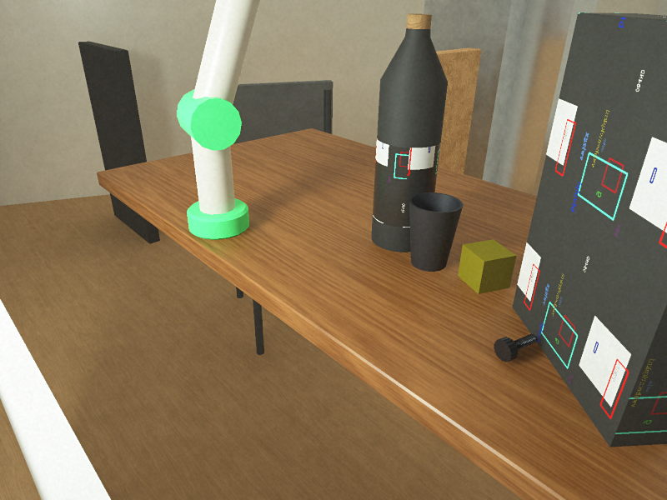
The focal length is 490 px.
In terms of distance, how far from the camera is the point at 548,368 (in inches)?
19.68

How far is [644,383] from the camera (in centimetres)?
38.1

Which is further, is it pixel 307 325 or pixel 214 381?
pixel 214 381

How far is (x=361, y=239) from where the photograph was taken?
0.752m

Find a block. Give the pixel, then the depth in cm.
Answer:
(486, 266), 60.3 cm

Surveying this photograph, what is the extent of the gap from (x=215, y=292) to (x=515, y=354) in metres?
1.728

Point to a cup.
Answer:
[433,229]

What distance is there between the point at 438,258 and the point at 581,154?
249 mm

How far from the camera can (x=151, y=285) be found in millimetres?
2128

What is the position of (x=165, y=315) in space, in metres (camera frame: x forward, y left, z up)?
(1.936, 0.660, -0.257)

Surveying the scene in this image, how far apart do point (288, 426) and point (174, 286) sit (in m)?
0.942

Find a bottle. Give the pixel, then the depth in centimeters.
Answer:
(407, 133), 63.7 centimeters

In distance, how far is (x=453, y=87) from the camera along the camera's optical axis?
2171mm

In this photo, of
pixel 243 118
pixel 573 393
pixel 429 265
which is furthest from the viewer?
pixel 243 118

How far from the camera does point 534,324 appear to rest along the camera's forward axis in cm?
54.2

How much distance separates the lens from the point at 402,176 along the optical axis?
66.4 centimetres

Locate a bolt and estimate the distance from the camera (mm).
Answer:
(510,347), 496 mm

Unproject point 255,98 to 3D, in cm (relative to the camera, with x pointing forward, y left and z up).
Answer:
(172.2, 27.2, 52.9)

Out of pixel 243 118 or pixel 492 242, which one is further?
pixel 243 118

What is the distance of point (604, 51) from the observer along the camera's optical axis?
1.343 ft

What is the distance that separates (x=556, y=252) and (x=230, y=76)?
466 mm
